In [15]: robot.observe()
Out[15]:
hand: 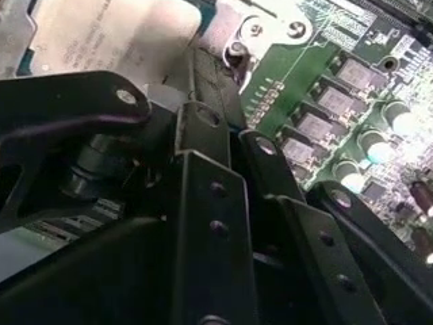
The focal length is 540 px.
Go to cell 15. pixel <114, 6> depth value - 15 centimeters
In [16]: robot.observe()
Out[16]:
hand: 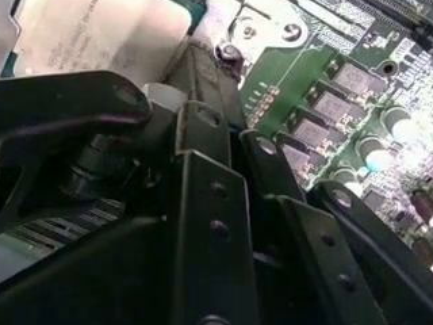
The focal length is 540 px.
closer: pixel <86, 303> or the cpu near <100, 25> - pixel <86, 303>
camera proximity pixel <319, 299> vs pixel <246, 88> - pixel <319, 299>
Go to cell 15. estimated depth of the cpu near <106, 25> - 15 centimeters
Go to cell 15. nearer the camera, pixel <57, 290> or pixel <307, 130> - pixel <57, 290>
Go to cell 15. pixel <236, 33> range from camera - 16 centimeters
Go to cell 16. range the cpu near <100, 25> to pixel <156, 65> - 2 centimeters
